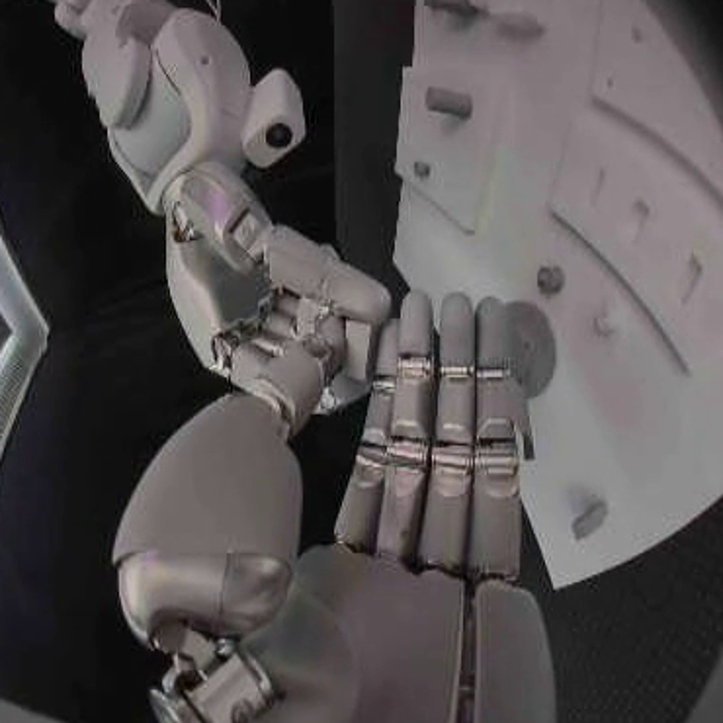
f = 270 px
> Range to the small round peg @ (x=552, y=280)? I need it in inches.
5.9 inches
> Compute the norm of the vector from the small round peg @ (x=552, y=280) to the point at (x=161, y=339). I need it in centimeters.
130.4 centimeters
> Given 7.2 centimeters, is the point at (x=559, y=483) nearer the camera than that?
no
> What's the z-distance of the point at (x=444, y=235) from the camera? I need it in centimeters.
27.4 centimeters
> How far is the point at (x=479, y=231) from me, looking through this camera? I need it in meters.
0.220 meters
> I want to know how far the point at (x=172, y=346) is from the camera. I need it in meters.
0.956 meters
